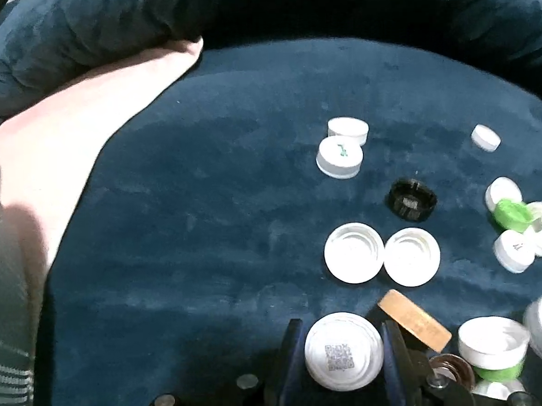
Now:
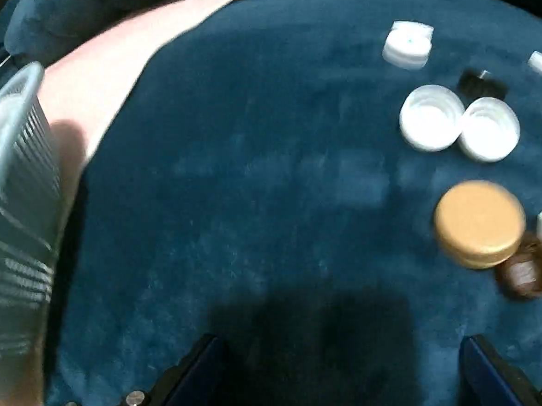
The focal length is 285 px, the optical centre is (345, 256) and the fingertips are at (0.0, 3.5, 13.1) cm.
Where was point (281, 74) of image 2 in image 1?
[218, 193]
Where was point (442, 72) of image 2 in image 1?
[373, 184]
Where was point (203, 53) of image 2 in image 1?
[149, 152]
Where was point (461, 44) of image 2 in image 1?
[398, 137]
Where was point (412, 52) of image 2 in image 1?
[344, 165]
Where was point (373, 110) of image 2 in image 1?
[300, 244]
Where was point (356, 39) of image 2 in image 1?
[291, 145]
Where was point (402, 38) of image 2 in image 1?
[335, 151]
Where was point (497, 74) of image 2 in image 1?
[432, 172]
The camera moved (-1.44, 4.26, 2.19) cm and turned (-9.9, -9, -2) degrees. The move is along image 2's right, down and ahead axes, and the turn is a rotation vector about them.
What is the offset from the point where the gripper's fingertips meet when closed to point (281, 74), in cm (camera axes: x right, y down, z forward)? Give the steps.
In image 1: (218, 193)
Lens distortion: too large to triangulate
Estimated depth ≈ 15.2 cm
Right of the camera ≈ -4.1 cm
Down from the camera ≈ -11.6 cm
From the fingertips = (right, down, depth) − fingertips = (-4.1, -11.6, 15.2) − (0.0, 3.5, 13.1) = (-4.1, -15.1, 2.1) cm
Between the fingers? no
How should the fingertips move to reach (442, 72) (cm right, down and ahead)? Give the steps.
In image 1: (373, 184)
Lens distortion: too large to triangulate
Estimated depth ≈ 16.0 cm
Right of the camera ≈ 6.7 cm
Down from the camera ≈ -12.8 cm
From the fingertips = (right, down, depth) − fingertips = (6.7, -12.8, 16.0) − (0.0, 3.5, 13.1) = (6.7, -16.3, 2.9) cm
Between the fingers? no
